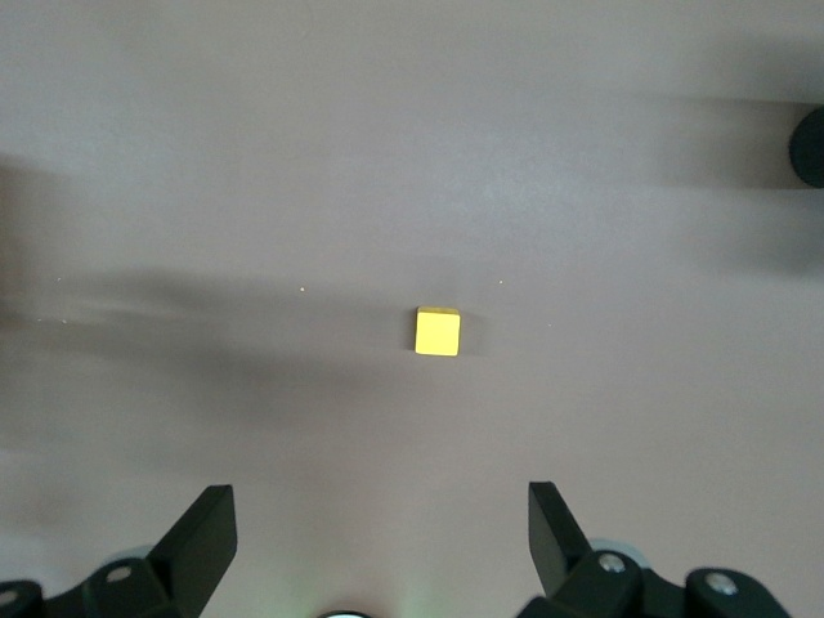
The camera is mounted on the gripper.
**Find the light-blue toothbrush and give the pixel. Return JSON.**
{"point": null}

**How far to the side of the end effector does the block @ x=438, y=331 lie in cm? Return JSON. Use signs: + is left.**
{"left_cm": -4.1}

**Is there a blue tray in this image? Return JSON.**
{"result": false}

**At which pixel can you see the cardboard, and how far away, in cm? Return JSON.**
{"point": null, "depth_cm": null}

